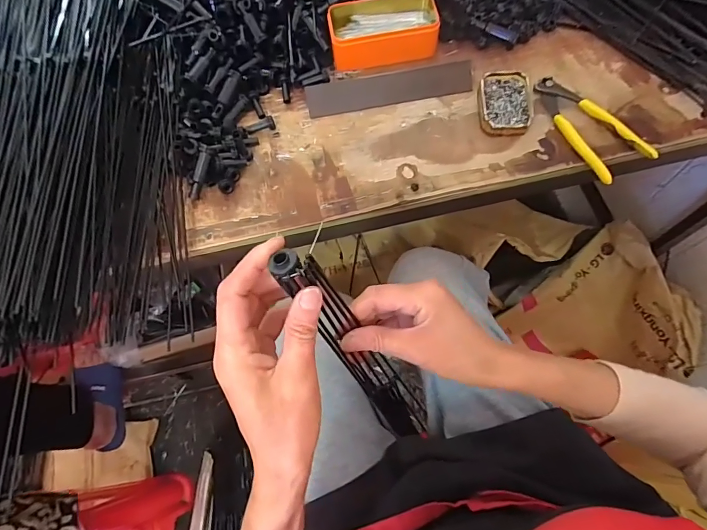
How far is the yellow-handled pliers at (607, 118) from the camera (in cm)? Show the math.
Edge pixels: (548, 77), (653, 159)
True span across the line of sight ≈ 16.2 cm
Span in the image = √((653 - 548)² + (159 - 77)²) = 133 px
Focal length ≈ 410 px
Depth = focal length × true span / span in the image = 410 × 16.2 / 133 = 49.9 cm
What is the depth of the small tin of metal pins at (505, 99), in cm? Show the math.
Edge pixels: (505, 71), (505, 135)
True span across the line of sight ≈ 8.1 cm
Span in the image = 135 - 71 = 64 px
Depth = focal length × true span / span in the image = 410 × 8.1 / 64 = 51.9 cm
